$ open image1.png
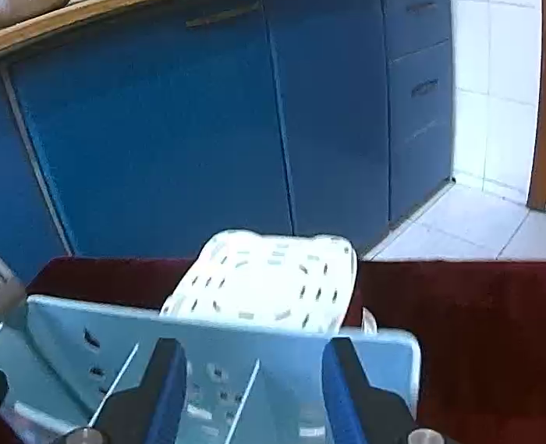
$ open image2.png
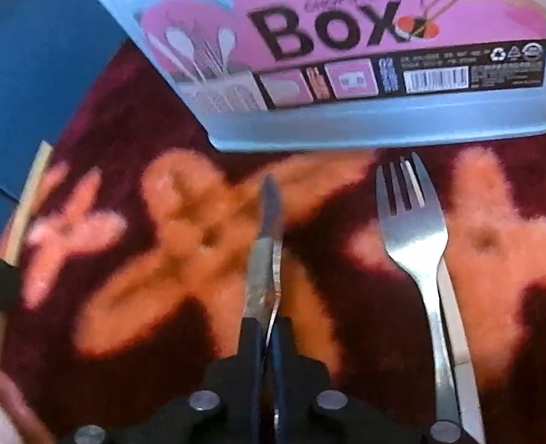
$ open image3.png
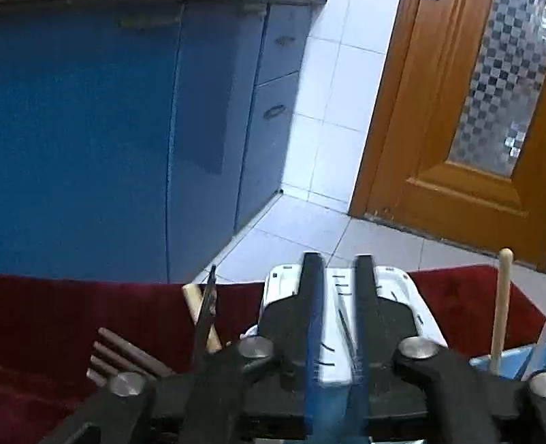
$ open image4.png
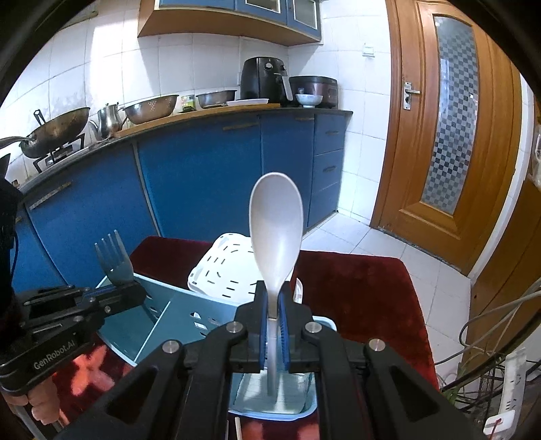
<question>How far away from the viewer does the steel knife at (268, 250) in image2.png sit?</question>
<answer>13.9 cm.</answer>
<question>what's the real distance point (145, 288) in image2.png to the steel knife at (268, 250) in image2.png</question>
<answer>6.9 cm.</answer>
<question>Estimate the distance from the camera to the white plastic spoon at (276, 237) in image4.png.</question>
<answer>10.3 cm.</answer>
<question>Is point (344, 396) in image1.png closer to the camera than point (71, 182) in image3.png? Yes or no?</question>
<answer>Yes.</answer>
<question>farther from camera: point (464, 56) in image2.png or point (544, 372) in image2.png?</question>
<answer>Point (464, 56) in image2.png.</answer>
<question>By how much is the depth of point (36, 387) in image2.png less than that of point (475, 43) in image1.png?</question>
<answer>115.2 cm.</answer>
